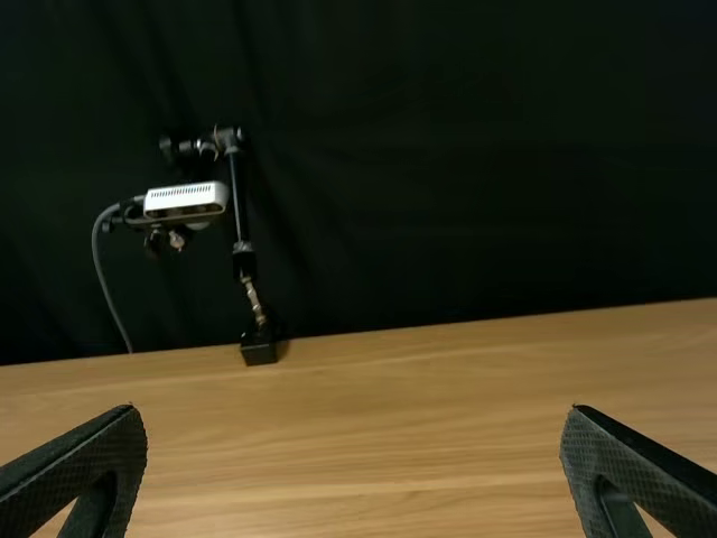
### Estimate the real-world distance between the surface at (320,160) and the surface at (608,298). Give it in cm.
about 49.2 centimetres

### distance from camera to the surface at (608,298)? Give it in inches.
about 26.6 inches

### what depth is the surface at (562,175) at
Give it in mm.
about 588 millimetres

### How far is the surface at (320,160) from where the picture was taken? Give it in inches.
about 24.4 inches

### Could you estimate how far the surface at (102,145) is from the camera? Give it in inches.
about 24.0 inches

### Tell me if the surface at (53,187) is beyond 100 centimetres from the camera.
no

